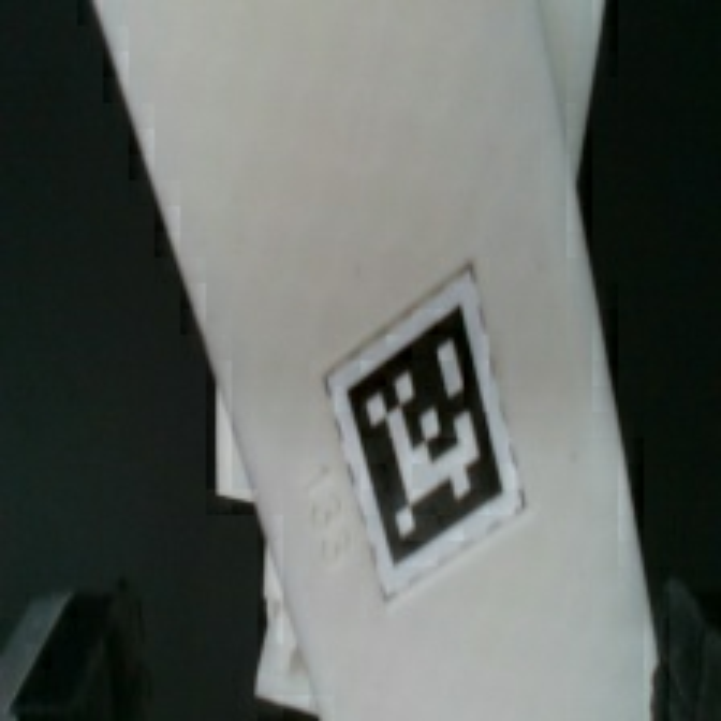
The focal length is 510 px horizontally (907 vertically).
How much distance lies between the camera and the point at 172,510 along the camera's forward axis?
0.264 meters

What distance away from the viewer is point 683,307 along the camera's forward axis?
24.2cm

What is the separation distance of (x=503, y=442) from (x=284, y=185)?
0.135 feet

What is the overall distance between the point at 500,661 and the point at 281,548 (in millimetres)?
39

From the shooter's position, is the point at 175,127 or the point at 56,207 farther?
the point at 56,207

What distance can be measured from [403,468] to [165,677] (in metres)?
0.246

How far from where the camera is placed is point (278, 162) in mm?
75

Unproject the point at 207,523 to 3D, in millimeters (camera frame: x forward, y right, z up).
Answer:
(264, -82, -49)

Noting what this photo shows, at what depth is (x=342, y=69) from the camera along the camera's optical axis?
2.87 inches

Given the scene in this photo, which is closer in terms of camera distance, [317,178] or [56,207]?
[317,178]

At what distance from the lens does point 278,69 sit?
0.240 ft

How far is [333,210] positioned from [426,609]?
0.135ft

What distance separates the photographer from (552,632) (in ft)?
0.287

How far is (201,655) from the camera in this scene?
0.277 meters

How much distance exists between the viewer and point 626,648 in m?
0.088

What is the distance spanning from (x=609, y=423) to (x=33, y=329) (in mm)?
261

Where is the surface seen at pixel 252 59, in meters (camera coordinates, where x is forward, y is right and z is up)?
(0.073, -0.016, 0.024)

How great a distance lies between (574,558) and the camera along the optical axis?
85 mm

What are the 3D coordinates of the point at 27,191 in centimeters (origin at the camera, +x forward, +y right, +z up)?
(23.4, -15.5, 4.2)

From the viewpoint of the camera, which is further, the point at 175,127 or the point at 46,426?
the point at 46,426
